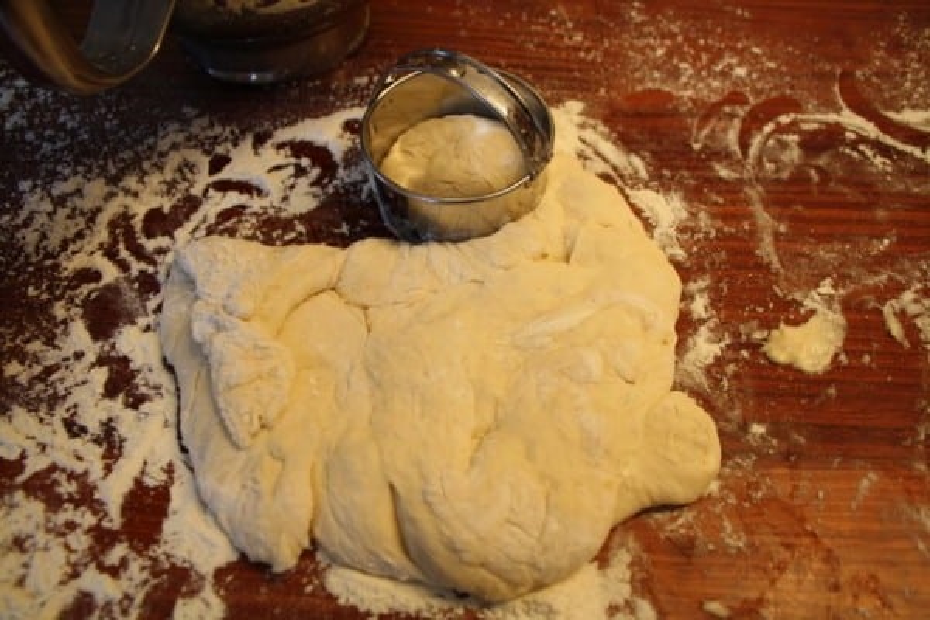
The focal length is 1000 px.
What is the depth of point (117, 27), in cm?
44.3
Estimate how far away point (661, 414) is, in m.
0.377
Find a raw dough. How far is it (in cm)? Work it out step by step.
Location: (439, 392)
Edges: (183, 402), (685, 397)
Size in pixels = sqrt((685 - 183)^2 + (402 - 397)^2) = 502 px
Physical size ≈ 18.8 cm
Distance = focal length * physical size / size in pixels = 1000 * 18.8 / 502 = 37.5 cm
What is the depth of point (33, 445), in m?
0.395
